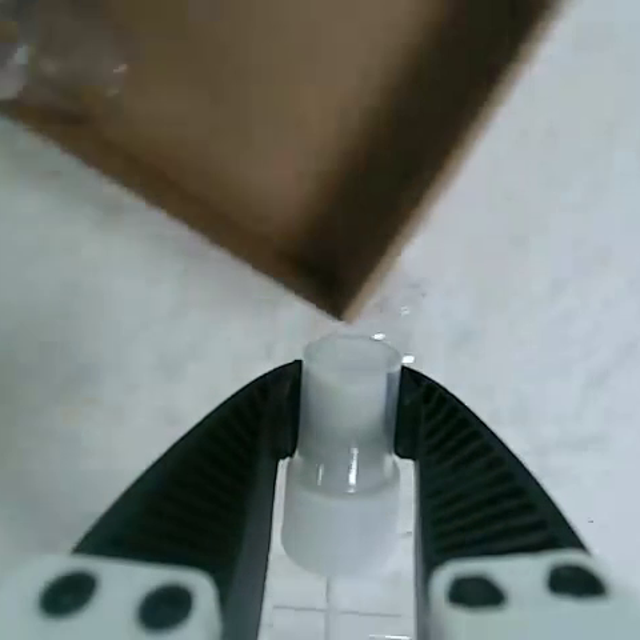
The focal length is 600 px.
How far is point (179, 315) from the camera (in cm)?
24.6
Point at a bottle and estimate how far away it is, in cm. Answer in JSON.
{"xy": [346, 467], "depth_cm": 13.3}
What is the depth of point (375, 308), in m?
0.252
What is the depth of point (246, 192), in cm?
23.9
